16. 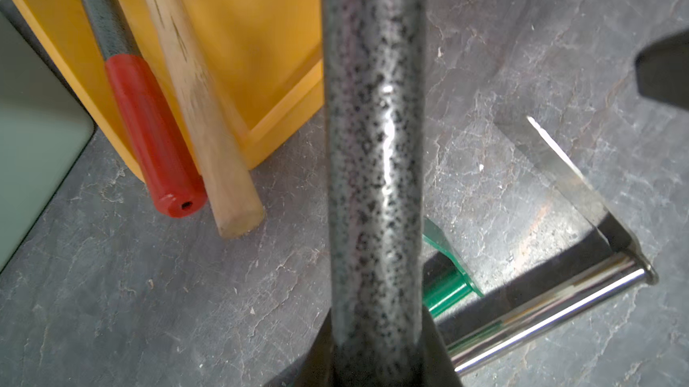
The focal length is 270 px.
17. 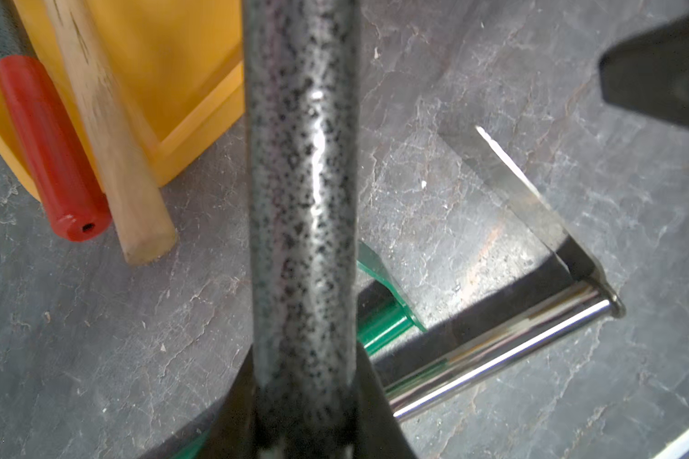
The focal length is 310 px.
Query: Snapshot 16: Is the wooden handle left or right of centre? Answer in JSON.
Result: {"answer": "left"}
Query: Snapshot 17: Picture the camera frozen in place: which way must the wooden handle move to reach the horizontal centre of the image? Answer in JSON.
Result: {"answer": "right"}
